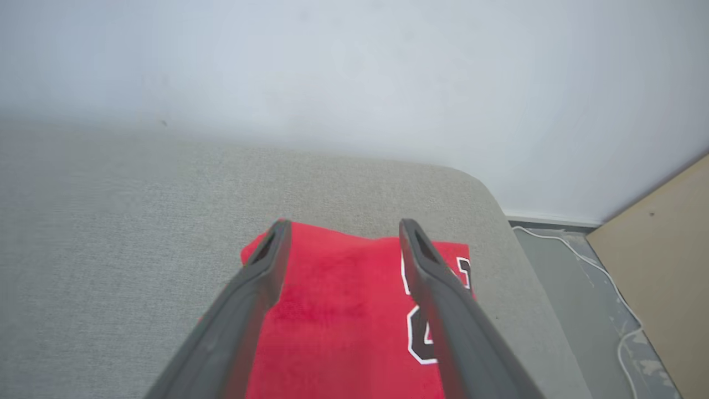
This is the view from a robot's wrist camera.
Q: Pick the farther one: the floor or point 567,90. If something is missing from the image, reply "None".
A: The floor
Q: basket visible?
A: No
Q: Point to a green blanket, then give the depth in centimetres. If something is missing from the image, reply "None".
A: None
